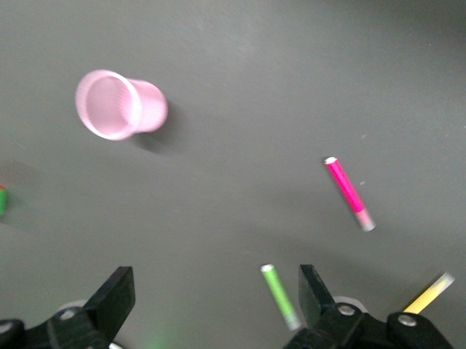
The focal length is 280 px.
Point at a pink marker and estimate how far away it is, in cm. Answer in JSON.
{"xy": [332, 163], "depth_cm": 42.8}
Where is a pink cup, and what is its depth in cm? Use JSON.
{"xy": [119, 107], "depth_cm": 45.8}
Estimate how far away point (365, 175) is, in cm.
43.1
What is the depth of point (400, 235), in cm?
44.1
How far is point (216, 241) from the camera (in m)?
0.50
